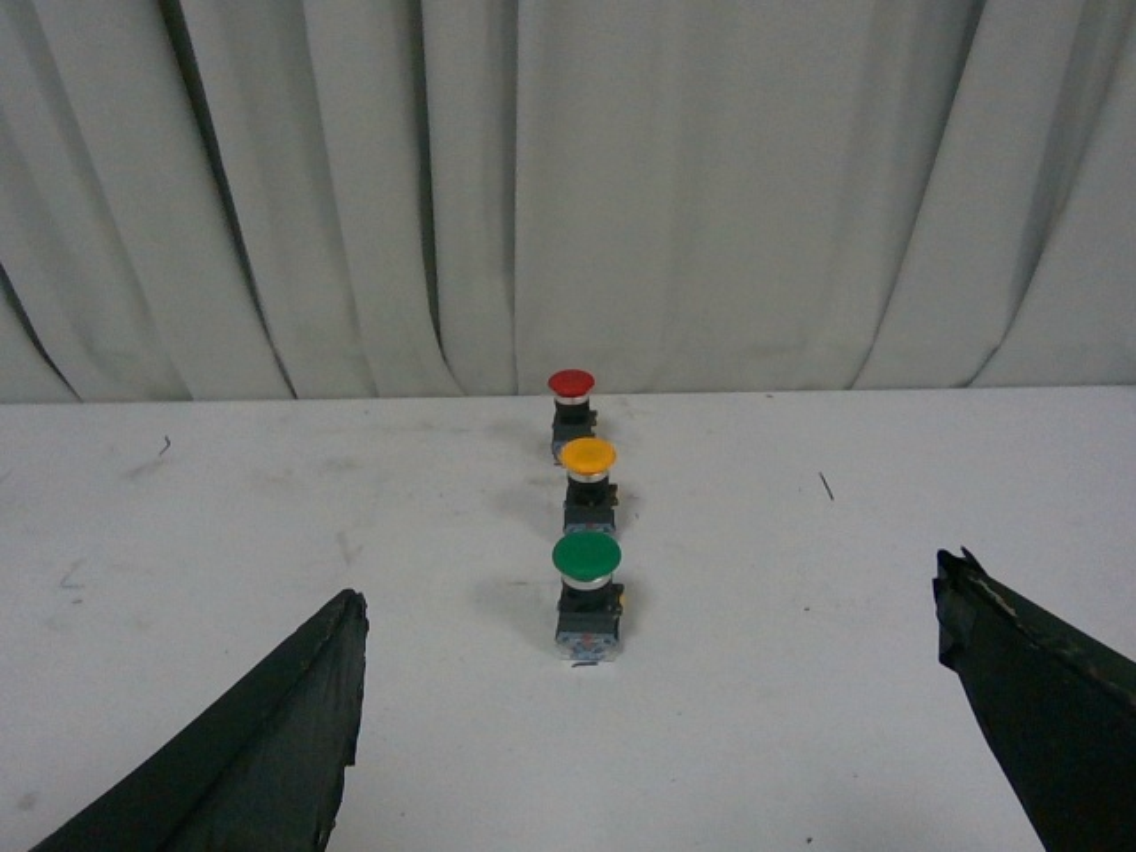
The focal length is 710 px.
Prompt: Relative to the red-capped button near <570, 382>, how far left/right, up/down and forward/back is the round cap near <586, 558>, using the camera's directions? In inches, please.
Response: right 0 / down 4 / back 7

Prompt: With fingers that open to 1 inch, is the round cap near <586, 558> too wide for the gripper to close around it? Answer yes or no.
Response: yes

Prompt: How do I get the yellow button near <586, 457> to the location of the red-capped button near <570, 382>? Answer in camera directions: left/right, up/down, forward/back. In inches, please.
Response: left 0 / up 2 / forward 4

